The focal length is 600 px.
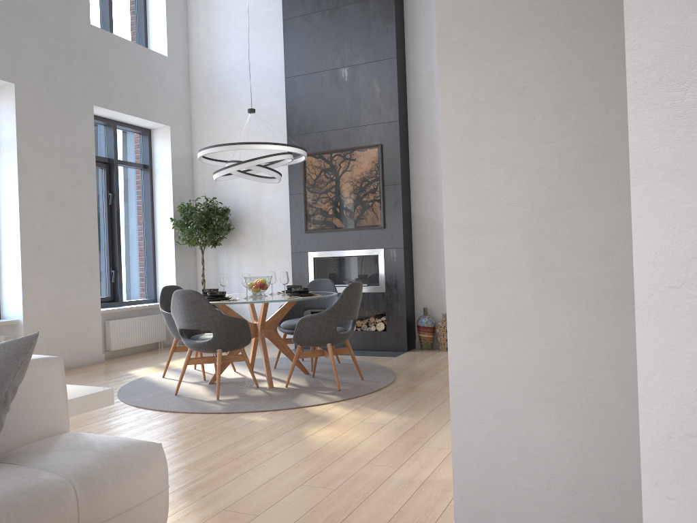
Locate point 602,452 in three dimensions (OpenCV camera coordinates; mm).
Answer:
(826, 620, 1962)

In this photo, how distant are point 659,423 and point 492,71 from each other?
1600 mm

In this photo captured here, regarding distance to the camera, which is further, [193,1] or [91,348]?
[193,1]

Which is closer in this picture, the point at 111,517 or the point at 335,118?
the point at 111,517

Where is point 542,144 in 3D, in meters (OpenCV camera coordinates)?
(0.65, -0.39, 2.03)

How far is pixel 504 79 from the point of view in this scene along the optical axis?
2.08m

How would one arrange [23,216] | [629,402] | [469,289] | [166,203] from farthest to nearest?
1. [166,203]
2. [23,216]
3. [469,289]
4. [629,402]

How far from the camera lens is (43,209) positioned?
21.0 feet

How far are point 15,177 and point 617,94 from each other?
6007 millimetres

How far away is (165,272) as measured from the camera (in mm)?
8299

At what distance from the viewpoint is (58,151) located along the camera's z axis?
21.6 ft

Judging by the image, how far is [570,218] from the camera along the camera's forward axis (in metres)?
1.99

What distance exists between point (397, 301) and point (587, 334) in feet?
16.6

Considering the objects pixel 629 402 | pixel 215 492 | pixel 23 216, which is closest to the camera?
pixel 629 402

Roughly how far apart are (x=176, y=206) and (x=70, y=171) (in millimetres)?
1745

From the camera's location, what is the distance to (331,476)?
9.85ft

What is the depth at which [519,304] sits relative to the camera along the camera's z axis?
6.78ft

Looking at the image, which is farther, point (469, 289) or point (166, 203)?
point (166, 203)

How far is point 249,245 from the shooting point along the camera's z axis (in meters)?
8.25

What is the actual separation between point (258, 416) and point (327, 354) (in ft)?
3.40

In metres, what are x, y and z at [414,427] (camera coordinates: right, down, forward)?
(0.42, 1.05, 3.83)

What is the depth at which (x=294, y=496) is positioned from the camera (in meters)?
2.77

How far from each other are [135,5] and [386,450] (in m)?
7.47
